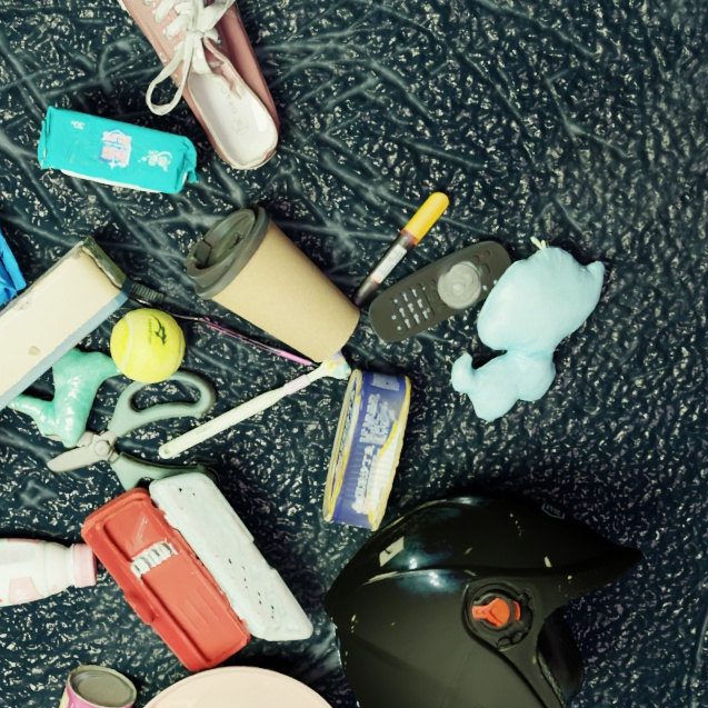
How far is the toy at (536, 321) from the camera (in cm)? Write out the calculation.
Edge pixels: (569, 252), (476, 415)
Real size parallel to the image plane ~ 16.8 cm
Apparent size = sqrt((569 - 476)**2 + (415 - 252)**2) = 188 px
Focal length ~ 1020 px
Depth = focal length * real size / apparent size = 1020 * 16.8 / 188 = 91.1 cm
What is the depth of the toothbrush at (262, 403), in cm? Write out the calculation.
Edge pixels: (162, 459), (347, 362)
Real size parallel to the image plane ~ 18.9 cm
Apparent size = sqrt((347 - 162)**2 + (459 - 362)**2) = 209 px
Depth = focal length * real size / apparent size = 1020 * 18.9 / 209 = 92.2 cm
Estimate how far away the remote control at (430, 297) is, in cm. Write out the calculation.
Edge pixels: (371, 326), (509, 254)
Real size parallel to the image plane ~ 13.9 cm
Apparent size = sqrt((509 - 371)**2 + (326 - 254)**2) = 156 px
Depth = focal length * real size / apparent size = 1020 * 13.9 / 156 = 90.9 cm
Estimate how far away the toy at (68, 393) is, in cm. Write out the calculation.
Edge pixels: (93, 351), (43, 436)
Real size parallel to the image plane ~ 8.8 cm
Apparent size = sqrt((93 - 43)**2 + (436 - 351)**2) = 99 px
Depth = focal length * real size / apparent size = 1020 * 8.8 / 99 = 90.7 cm
